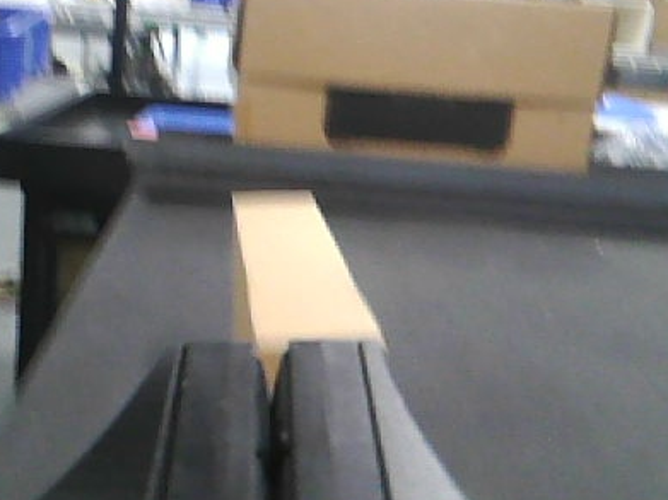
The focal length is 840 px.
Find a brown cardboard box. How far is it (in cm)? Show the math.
Position in the image: (315, 38)
Opposite edges: (237, 56), (599, 87)
Size in the image = √((599 - 237)² + (87 - 56)²) = 363 px
Physical size ≈ 46.7 cm
Depth = focal length · physical size / size in the image = 840 · 46.7 / 363 = 108.1 cm
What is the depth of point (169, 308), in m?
0.750
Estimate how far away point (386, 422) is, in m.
0.092
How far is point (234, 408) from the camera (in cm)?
9.3
